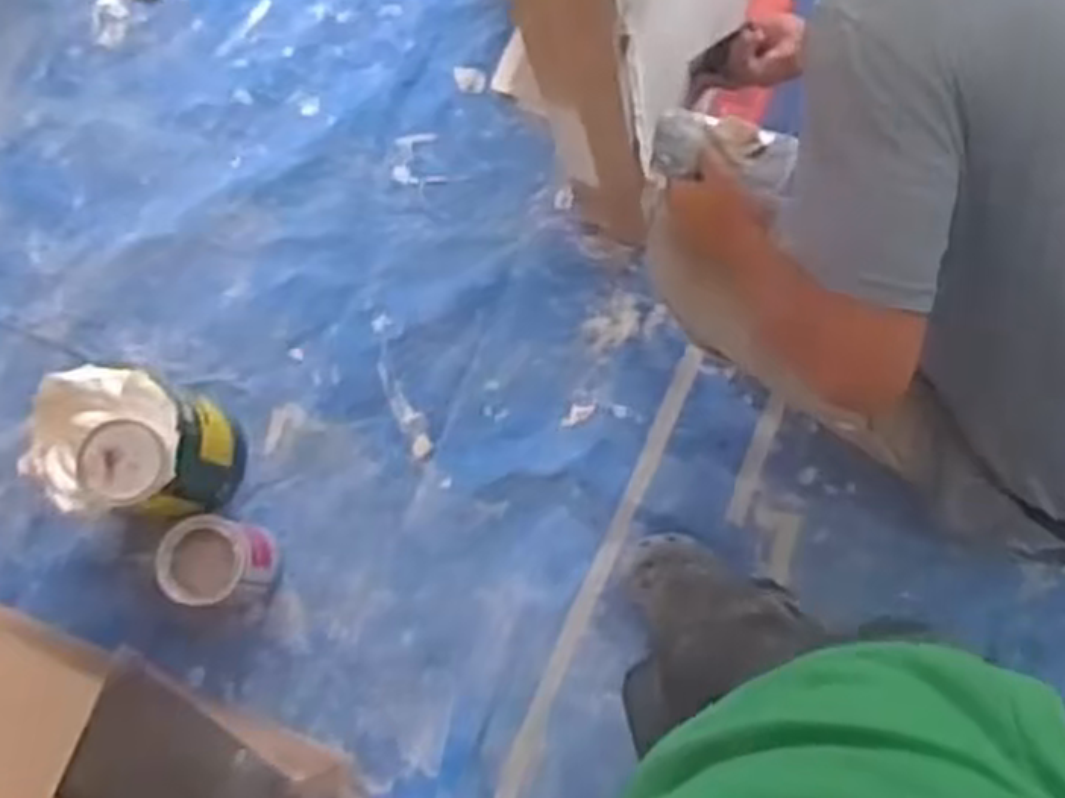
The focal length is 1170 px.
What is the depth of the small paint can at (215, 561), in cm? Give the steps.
Edges: (153, 561), (278, 561)
Actual span: about 16.0 cm
Span in the image = 278 - 153 = 125 px
Depth = focal length * actual span / span in the image = 1170 * 16.0 / 125 = 149.8 cm
